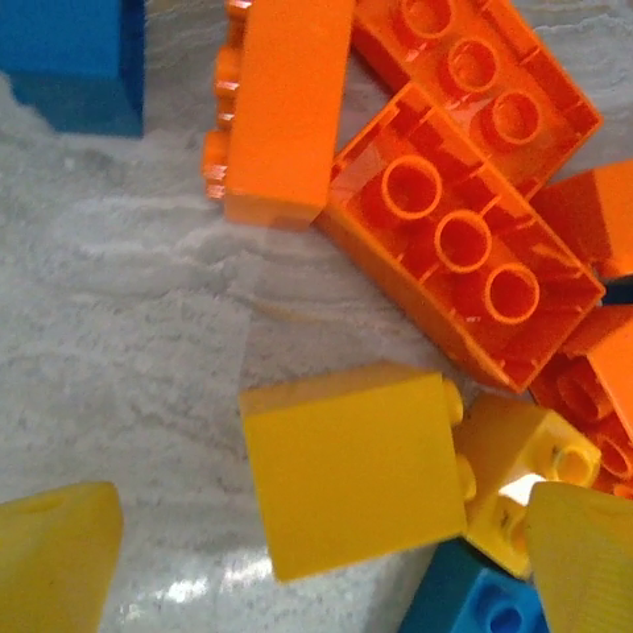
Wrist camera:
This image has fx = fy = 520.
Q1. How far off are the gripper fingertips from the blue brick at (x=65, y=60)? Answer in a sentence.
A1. The straight-line distance between the gripper tips and the blue brick at (x=65, y=60) is 4 inches.

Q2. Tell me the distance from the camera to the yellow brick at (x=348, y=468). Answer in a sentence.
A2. By my estimate, the yellow brick at (x=348, y=468) is 4 inches from the camera.

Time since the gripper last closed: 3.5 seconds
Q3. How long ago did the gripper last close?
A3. 3.5 seconds ago

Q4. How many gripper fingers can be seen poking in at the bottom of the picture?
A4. Two gripper fingers are visible.

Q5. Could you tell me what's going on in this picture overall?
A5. Orange, yellow and blue plastic toy bricks are scattered on a grey, marble-patterned surface. Some of the orange ones lie upside down, showing round tubes inside. The yellow fingers of a gripper reach in from the bottom corners.

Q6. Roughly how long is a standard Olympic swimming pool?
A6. An Olympic swimming pool is 50 metres long.

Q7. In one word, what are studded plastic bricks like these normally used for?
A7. Building

